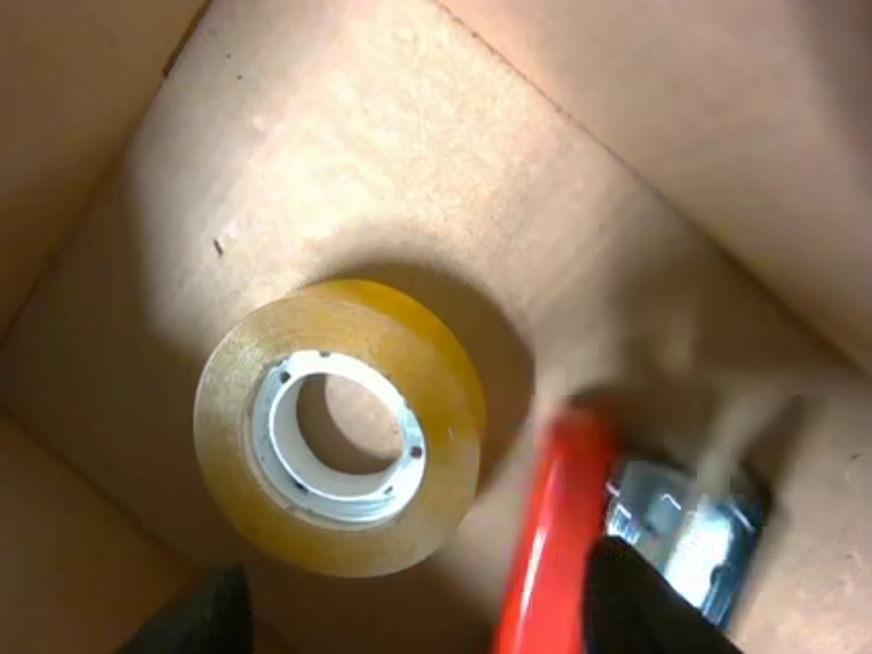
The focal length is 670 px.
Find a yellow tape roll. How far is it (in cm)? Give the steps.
Location: (348, 525)
Opposite edges: (321, 573), (354, 281)
Apparent size = √((354 − 321)² + (573 − 281)²) = 294 px
Actual size ≈ 5.9 cm
Depth = focal length × actual size / apparent size = 670 × 5.9 / 294 = 13.4 cm
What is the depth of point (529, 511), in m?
0.135
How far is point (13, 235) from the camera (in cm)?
12.8
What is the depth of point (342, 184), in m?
0.130
